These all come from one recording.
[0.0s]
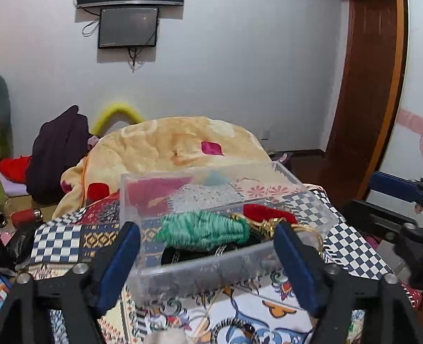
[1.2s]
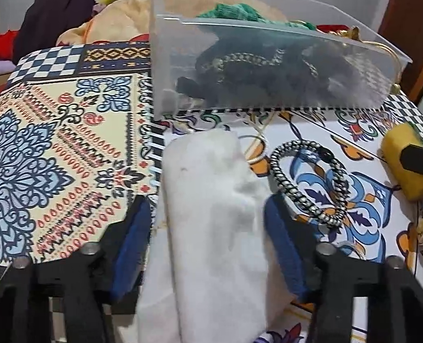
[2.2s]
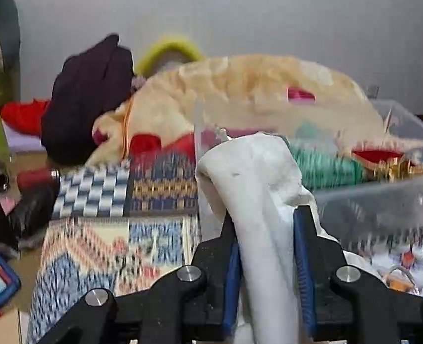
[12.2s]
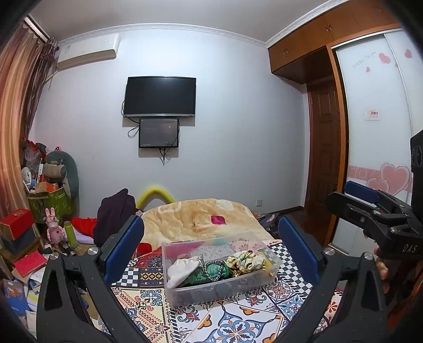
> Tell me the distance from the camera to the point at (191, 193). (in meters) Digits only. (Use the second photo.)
0.1
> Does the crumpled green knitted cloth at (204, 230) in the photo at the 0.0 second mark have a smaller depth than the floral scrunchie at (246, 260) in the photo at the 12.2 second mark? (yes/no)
Yes.
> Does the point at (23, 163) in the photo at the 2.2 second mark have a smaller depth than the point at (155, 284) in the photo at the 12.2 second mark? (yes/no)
No.
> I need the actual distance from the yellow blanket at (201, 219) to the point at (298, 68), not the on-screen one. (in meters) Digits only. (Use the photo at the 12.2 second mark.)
2.1
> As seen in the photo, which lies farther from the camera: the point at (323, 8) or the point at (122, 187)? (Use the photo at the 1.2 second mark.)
point at (323, 8)
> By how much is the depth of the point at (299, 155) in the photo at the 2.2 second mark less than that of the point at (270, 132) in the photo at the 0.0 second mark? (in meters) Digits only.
1.7
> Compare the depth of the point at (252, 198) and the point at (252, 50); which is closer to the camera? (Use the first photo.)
point at (252, 198)
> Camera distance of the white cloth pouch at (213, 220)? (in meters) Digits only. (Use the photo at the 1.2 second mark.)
0.1
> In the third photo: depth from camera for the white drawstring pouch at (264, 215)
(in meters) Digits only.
0.1
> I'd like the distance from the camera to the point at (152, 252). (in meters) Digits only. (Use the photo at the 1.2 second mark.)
0.1
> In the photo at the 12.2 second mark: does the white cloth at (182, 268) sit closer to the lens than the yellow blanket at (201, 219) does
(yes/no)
Yes.
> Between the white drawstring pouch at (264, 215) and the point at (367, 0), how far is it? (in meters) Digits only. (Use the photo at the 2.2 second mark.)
1.9
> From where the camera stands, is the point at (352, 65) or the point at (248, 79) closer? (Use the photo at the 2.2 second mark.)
point at (248, 79)
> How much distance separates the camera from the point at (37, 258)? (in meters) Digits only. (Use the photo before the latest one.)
0.5
